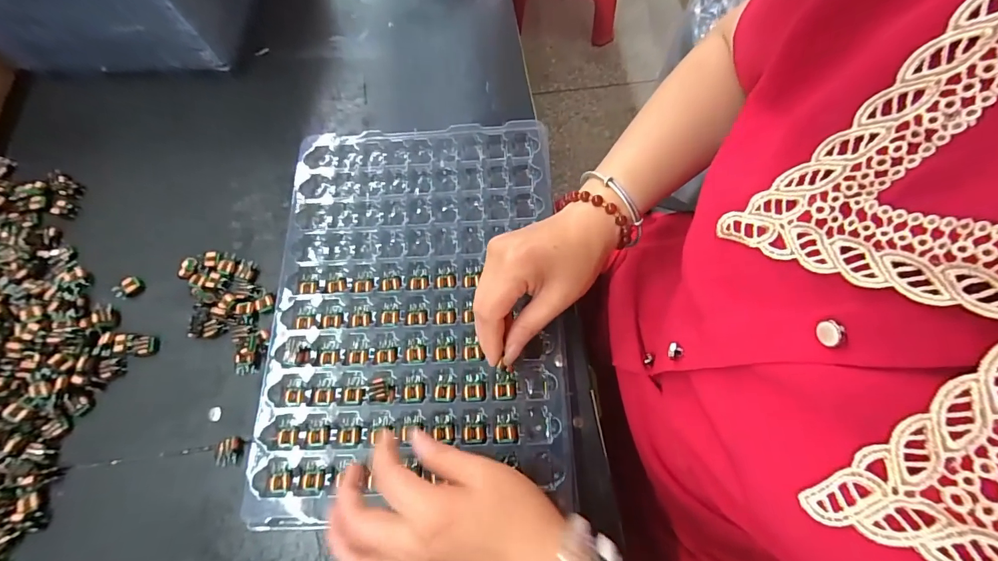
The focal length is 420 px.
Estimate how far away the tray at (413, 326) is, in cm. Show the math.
Edges: (319, 135), (319, 529)
Actual size ≈ 33.6 cm
Size in pixels = 529 - 135 = 394 px
Distance from the camera = focal length × actual size / size in pixels = 420 × 33.6 / 394 = 35.8 cm
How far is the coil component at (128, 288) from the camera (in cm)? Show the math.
Edges: (114, 295), (143, 280)
Actual size ≈ 2.9 cm
Size in pixels = √((143 - 114)² + (295 - 280)²) = 33 px
Distance from the camera = focal length × actual size / size in pixels = 420 × 2.9 / 33 = 36.9 cm
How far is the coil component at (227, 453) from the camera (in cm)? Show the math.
Edges: (214, 451), (244, 451)
Actual size ≈ 2.3 cm
Size in pixels = 244 - 214 = 30 px
Distance from the camera = focal length × actual size / size in pixels = 420 × 2.3 / 30 = 32.2 cm
